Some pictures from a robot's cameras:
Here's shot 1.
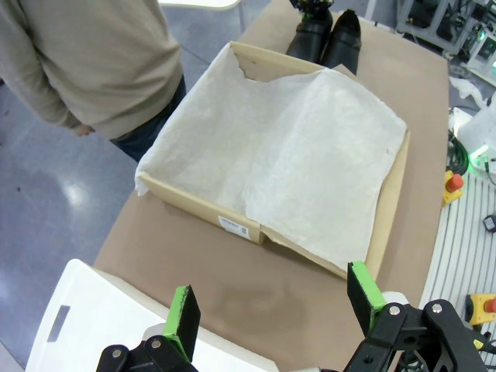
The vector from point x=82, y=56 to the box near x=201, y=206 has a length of 38.3 centimetres.
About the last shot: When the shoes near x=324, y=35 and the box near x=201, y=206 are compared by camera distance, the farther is the shoes.
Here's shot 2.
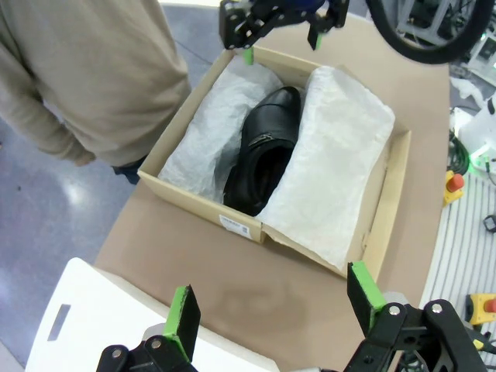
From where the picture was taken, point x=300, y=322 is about 43.8 centimetres away.
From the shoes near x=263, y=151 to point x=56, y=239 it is 164.8 centimetres.
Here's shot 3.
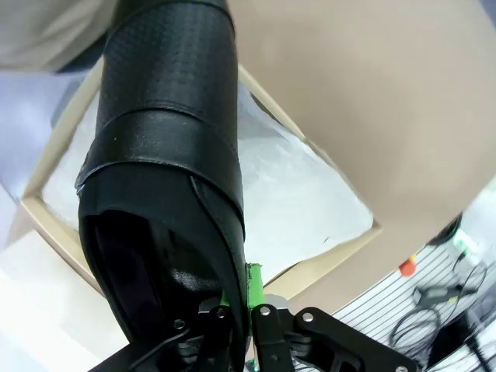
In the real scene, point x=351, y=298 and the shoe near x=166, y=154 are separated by 50.7 centimetres, point to point.
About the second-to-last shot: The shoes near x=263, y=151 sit 45.8 centimetres from the camera.
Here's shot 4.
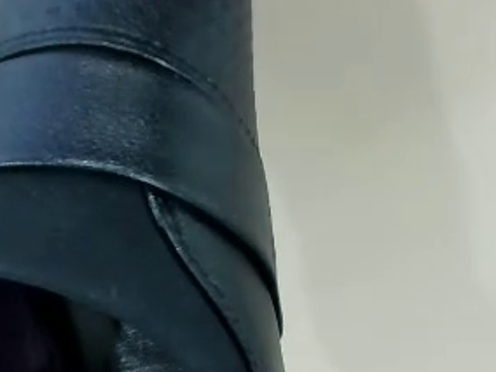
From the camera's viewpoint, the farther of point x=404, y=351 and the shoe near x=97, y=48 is point x=404, y=351.
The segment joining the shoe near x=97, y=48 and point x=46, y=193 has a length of 2.6 centimetres.
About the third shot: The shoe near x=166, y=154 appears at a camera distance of 8.7 centimetres.
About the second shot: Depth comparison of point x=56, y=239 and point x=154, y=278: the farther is point x=56, y=239.
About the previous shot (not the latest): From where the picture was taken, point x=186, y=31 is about 10.6 centimetres away.
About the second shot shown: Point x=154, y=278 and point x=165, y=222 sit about 10.8 centimetres from each other.
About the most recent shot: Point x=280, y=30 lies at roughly 34.0 centimetres from the camera.
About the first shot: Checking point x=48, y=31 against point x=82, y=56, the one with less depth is point x=48, y=31.
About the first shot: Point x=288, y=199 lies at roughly 40.5 centimetres from the camera.
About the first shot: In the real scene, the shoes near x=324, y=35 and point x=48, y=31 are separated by 60.2 centimetres, point to point.
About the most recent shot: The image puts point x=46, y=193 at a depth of 8.5 centimetres.
